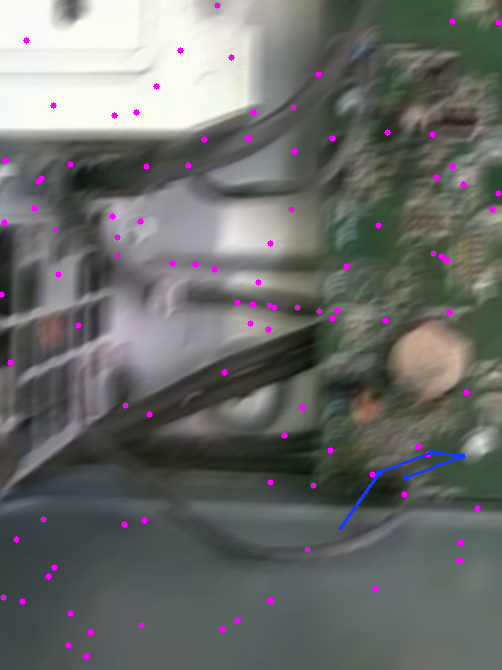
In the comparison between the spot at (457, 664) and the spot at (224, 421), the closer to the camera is the spot at (457, 664).
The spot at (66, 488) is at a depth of twenty-six centimetres.
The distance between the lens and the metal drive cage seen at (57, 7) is seventeen centimetres.
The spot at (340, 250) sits twenty-five centimetres from the camera.
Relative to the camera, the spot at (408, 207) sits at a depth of twenty-four centimetres.
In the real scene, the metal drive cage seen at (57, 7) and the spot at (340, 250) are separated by eleven centimetres, point to point.
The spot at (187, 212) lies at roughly twenty-seven centimetres from the camera.
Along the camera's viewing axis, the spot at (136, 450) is twenty-seven centimetres out.
